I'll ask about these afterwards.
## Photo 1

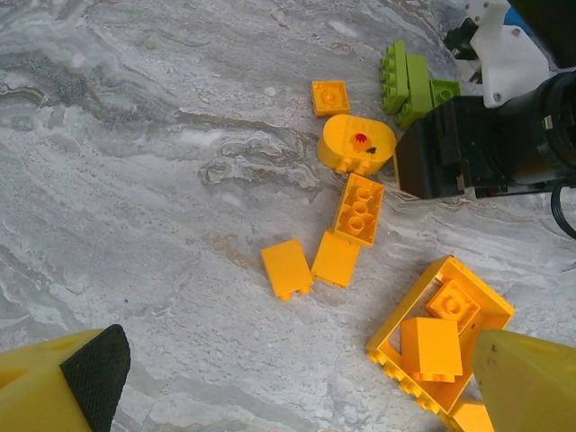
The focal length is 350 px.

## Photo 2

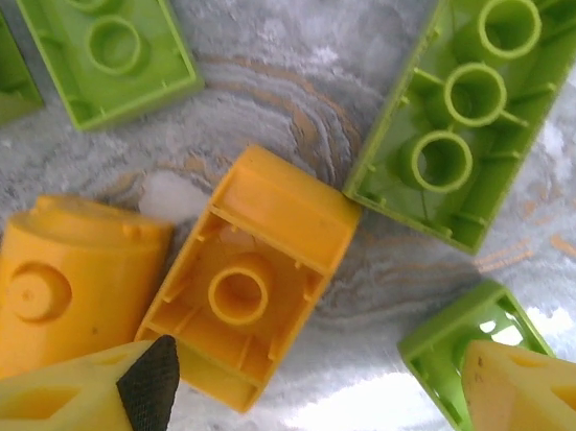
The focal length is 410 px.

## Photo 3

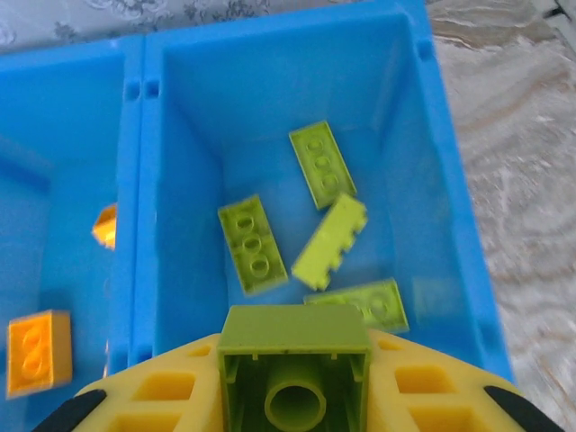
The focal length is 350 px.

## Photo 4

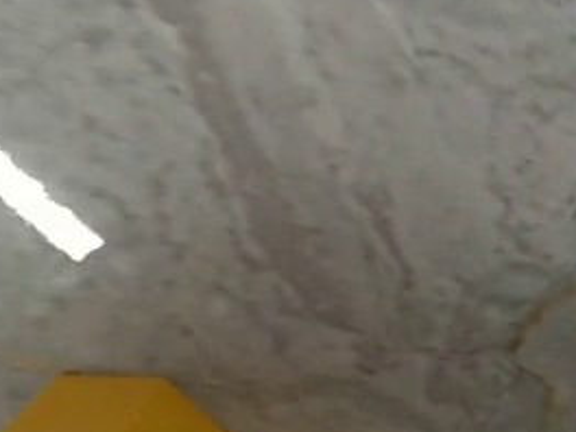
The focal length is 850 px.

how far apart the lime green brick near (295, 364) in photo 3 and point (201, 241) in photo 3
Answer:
0.157 meters
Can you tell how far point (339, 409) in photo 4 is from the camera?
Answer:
About 0.095 meters.
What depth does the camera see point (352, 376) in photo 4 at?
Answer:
I'd estimate 0.094 meters.
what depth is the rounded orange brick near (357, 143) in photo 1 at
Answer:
The depth is 0.296 meters.
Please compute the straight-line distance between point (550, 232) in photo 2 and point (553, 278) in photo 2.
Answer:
I get 0.013 meters.
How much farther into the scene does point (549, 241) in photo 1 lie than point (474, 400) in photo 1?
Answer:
I'd say 0.051 meters.
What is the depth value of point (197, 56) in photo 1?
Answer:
Roughly 0.339 meters.
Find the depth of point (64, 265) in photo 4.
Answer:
I'd say 0.096 meters.
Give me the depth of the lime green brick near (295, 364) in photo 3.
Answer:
Depth: 0.073 meters.
